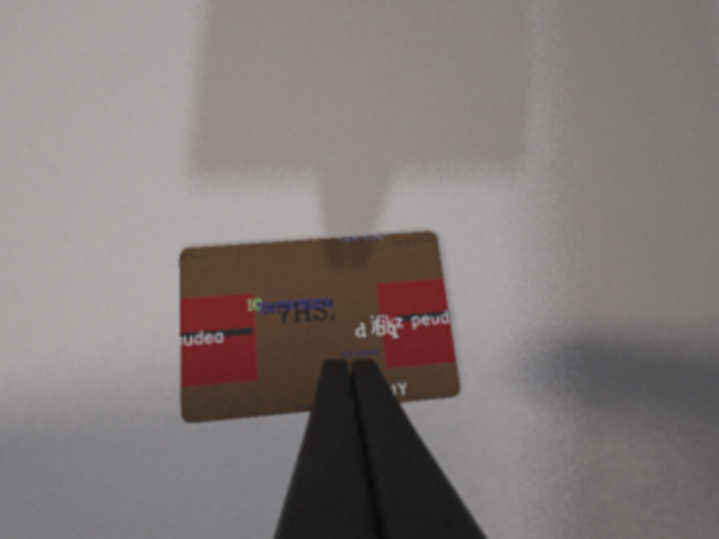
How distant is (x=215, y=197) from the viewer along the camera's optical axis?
6.69 inches

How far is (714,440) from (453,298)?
92 millimetres

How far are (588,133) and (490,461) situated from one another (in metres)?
0.121

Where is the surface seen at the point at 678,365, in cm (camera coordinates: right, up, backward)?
(10.3, -3.1, -18.0)

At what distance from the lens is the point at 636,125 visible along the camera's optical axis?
19.7 centimetres

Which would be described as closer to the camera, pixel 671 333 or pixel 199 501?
pixel 199 501

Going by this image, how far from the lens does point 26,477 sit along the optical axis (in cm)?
14.7

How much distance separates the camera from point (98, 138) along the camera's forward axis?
0.169 meters

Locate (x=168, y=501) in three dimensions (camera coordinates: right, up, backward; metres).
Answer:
(-0.055, -0.066, -0.151)

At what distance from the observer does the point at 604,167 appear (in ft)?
0.628

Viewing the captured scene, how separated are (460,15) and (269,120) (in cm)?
8.7

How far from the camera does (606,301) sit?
18.1 centimetres

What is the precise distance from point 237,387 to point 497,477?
0.272 feet

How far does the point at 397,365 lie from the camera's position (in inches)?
6.55

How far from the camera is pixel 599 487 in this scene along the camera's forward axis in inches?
6.63

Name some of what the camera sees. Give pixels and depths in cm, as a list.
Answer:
- card [306,317]: 16.5 cm
